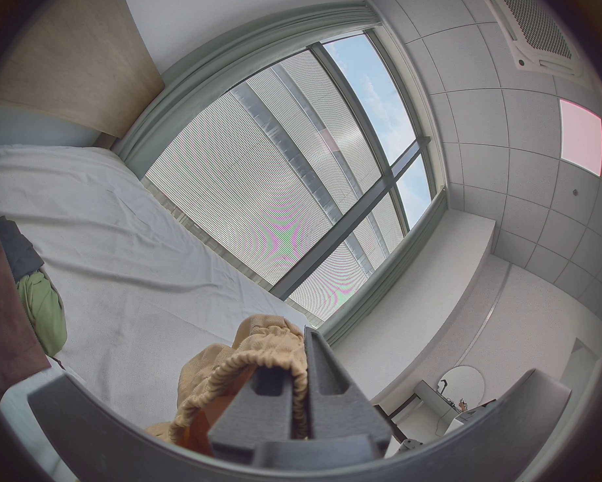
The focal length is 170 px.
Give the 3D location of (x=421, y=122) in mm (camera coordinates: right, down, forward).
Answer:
(1522, -1480, 1600)

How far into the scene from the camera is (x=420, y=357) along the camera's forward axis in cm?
137.6

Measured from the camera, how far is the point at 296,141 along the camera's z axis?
1178 millimetres

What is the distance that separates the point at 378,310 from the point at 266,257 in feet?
4.983

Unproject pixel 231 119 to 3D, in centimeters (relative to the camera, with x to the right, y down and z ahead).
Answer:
(-45.5, -80.6, 92.5)

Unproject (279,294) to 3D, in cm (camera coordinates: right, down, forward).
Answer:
(-18.5, 46.5, 143.1)

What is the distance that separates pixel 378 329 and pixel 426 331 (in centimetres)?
54.5

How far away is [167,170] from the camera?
840 mm

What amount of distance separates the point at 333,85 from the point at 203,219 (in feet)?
5.013

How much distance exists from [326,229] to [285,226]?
1.367 ft

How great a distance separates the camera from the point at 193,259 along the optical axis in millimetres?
708

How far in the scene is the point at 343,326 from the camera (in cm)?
179.3

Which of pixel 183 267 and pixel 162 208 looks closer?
pixel 183 267

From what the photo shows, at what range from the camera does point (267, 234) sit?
4.347 feet

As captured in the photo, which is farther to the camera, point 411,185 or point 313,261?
point 411,185

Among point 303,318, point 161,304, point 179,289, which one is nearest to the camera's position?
point 161,304

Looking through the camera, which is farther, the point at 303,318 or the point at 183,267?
the point at 303,318

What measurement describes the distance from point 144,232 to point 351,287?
6.173 feet

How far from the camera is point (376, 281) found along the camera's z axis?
1786mm

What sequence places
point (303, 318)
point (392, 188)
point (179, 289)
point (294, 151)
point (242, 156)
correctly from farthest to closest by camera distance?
point (392, 188) → point (303, 318) → point (294, 151) → point (242, 156) → point (179, 289)

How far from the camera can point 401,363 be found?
4.505 feet

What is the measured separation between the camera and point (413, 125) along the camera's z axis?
5.375 ft

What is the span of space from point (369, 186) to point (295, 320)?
1450 mm
